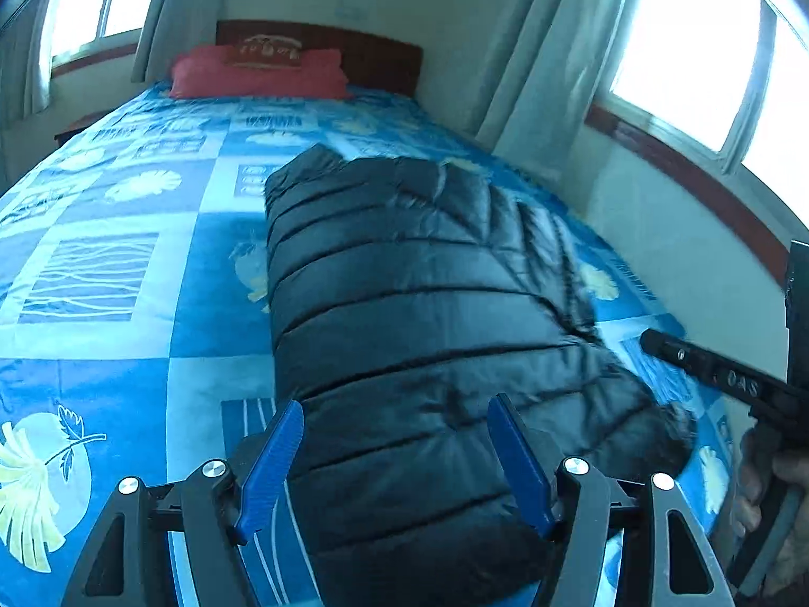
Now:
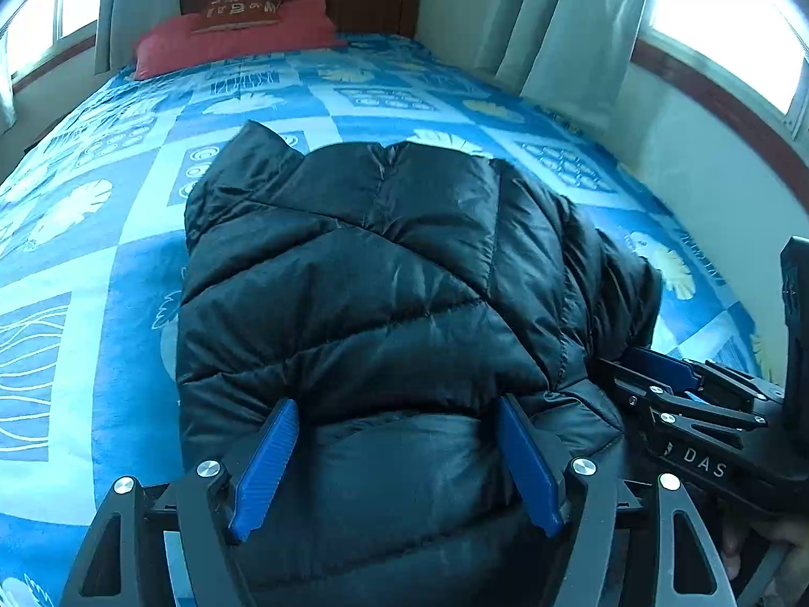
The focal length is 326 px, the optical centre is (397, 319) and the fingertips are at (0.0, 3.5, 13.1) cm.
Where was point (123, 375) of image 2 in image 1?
[205, 279]
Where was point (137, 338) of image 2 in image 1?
[216, 261]
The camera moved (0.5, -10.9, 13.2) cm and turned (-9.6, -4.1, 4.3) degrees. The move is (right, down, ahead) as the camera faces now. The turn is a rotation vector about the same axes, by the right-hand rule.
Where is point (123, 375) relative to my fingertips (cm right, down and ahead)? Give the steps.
Match in image 1: (205, 279)
Lens distortion: too large to triangulate
Depth ≈ 14.9 cm
Right of the camera ≈ -17.4 cm
Down from the camera ≈ 3.6 cm
From the fingertips = (right, down, depth) − fingertips = (-17.4, 3.6, 14.9) − (0.0, 3.5, 13.1) = (-17.4, 0.1, 1.8) cm
Between the fingers? no
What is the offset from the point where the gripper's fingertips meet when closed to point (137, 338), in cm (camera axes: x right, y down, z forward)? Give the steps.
Match in image 1: (216, 261)
Lens distortion: too large to triangulate
Depth ≈ 16.5 cm
Right of the camera ≈ -17.3 cm
Down from the camera ≈ 1.3 cm
From the fingertips = (right, down, depth) − fingertips = (-17.3, 1.3, 16.5) − (0.0, 3.5, 13.1) = (-17.3, -2.2, 3.4) cm
Between the fingers? no
